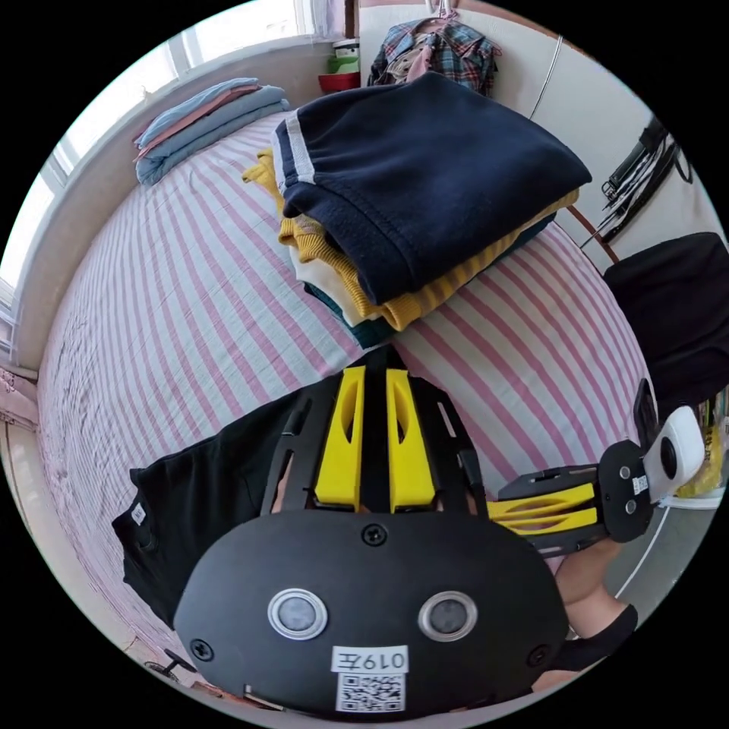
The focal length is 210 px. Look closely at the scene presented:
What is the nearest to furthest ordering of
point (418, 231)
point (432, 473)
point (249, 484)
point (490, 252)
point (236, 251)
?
point (432, 473) < point (418, 231) < point (490, 252) < point (249, 484) < point (236, 251)

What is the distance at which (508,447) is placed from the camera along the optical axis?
192 millimetres

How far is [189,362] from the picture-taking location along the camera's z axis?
0.219 metres

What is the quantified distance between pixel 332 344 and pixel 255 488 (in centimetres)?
17.7

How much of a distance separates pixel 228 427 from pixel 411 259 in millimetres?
226

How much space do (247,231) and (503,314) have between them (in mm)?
371

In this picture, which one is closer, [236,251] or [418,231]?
[418,231]

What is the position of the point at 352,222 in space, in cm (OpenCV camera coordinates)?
(-1.0, -8.2, 10.3)

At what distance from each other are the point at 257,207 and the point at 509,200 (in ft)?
1.160

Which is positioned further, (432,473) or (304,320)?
(304,320)

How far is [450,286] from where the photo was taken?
147 mm

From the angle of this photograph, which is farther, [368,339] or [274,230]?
[274,230]

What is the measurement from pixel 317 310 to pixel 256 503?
22.3 cm

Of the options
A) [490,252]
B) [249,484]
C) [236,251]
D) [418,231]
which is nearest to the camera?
[418,231]

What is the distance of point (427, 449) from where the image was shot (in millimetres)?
77

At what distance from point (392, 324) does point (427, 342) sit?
70 millimetres

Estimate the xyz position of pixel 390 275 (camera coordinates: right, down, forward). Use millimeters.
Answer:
(11, -51, 108)

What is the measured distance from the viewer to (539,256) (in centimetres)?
22.6

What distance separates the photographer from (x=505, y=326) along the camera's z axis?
214 millimetres

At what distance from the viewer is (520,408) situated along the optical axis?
0.649 feet

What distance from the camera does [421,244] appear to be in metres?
0.104

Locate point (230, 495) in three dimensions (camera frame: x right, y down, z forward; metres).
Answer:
(-0.158, 0.142, 0.187)

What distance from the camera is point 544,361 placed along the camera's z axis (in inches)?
8.04
